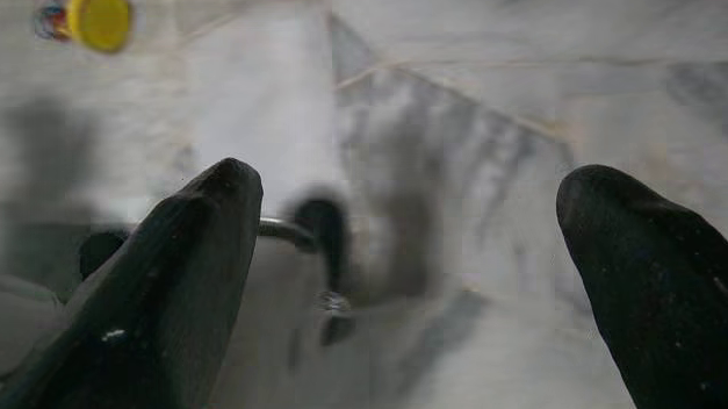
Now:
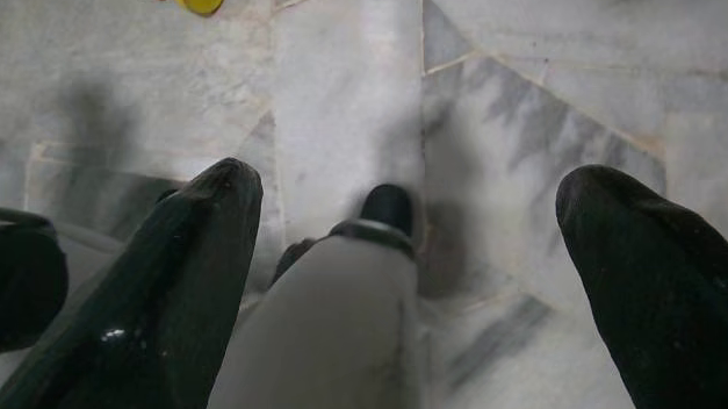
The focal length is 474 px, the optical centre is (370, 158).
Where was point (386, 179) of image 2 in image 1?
[311, 194]
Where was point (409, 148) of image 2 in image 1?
[330, 161]
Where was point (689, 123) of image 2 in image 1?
[587, 107]
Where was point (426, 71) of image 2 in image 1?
[338, 85]
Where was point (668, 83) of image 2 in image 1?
[564, 72]
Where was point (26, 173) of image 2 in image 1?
out of view
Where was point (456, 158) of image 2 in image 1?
[377, 166]
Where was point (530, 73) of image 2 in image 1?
[436, 77]
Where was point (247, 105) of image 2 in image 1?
[166, 138]
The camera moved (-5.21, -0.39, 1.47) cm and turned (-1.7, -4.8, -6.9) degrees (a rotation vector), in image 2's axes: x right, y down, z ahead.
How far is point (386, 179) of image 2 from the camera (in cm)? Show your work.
Same point in image 1: (311, 194)
Lens distortion: small
Corrected for the turn = (311, 194) rotated by (1.7, 4.8, 6.9) degrees = (348, 175)
Disparity in x = 348 − 386 = -38 px
Pixels from centre = 348 − 370 = -22 px
Depth = (focal length × move right − pixels from centre × move ahead) ÷ disparity = (474 × (-5.21) − (-22) × 1.47) ÷ (-38) = (-2469.54 − (-32.34)) ÷ (-38) = -2437.2 ÷ (-38) = 64.1 cm
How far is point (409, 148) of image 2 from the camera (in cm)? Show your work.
Same point in image 1: (330, 161)
Lens distortion: small
Corrected for the turn = (330, 161) rotated by (1.7, 4.8, 6.9) degrees = (370, 145)
Disparity in x = 370 − 409 = -39 px
Pixels from centre = 370 − 370 = 0 px
Depth = (focal length × move right − pixels from centre × move ahead) ÷ disparity = (474 × (-5.21) − 0 × 1.47) ÷ (-39) = (-2469.54 − 0) ÷ (-39) = -2469.54 ÷ (-39) = 63.3 cm
